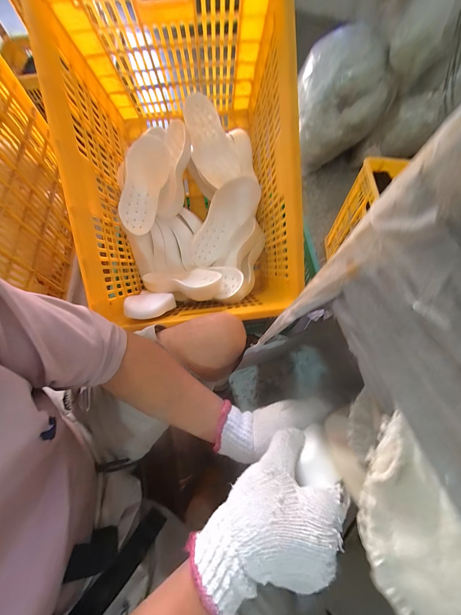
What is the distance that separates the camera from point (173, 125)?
74.0 cm

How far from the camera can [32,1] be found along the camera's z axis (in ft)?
1.26

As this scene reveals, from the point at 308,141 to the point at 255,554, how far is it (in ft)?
5.80

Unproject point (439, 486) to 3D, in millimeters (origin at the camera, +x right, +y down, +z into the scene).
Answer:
(99, 85, 107)

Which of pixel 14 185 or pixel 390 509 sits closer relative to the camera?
pixel 390 509

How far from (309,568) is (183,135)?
0.93 m

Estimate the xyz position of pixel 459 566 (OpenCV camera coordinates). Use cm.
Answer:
(9.9, 11.2, 9.7)

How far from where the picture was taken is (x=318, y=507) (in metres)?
0.19

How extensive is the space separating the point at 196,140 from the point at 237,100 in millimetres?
209

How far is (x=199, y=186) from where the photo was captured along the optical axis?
0.83m

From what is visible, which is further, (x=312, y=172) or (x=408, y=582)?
(x=312, y=172)

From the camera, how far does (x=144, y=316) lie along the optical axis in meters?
0.49

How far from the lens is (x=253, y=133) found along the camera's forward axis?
2.603 feet

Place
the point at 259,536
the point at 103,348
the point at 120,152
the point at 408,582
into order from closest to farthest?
the point at 408,582 < the point at 259,536 < the point at 103,348 < the point at 120,152

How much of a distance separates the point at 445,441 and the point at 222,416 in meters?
0.23

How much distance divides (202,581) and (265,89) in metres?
0.94

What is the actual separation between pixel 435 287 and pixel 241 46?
0.88m

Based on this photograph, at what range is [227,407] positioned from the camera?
12.12 inches

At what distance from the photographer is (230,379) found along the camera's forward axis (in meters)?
0.58

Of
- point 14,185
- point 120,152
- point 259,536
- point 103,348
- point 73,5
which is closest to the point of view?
point 259,536

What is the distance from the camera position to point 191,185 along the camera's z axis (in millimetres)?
828

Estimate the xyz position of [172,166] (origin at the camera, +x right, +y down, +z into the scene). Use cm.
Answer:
(-19.4, -46.6, 75.3)
